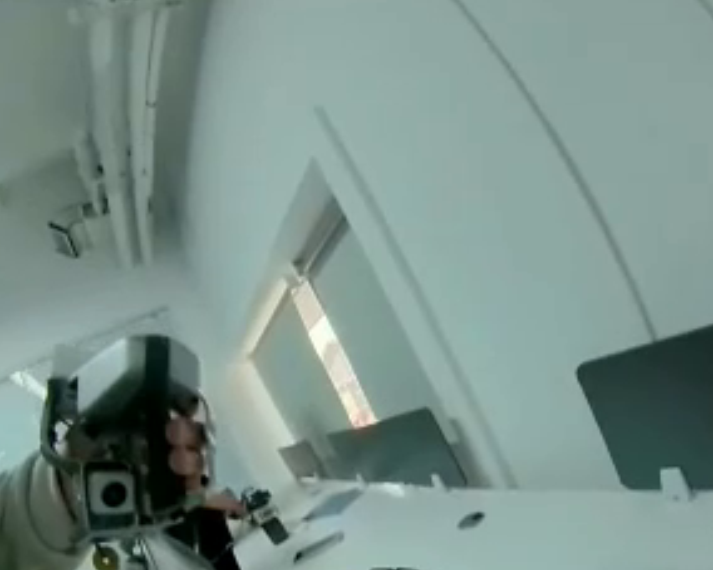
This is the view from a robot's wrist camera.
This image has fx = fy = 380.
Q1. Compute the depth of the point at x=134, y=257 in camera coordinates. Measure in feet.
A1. 8.7 ft

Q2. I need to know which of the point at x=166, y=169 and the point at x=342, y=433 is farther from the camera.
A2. the point at x=166, y=169

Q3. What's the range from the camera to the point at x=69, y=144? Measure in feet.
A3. 7.8 ft

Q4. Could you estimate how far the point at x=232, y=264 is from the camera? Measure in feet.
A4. 6.6 ft

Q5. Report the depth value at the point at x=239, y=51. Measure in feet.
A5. 4.6 ft

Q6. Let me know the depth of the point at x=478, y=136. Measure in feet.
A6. 2.3 ft

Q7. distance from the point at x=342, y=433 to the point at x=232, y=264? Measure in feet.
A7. 3.7 ft

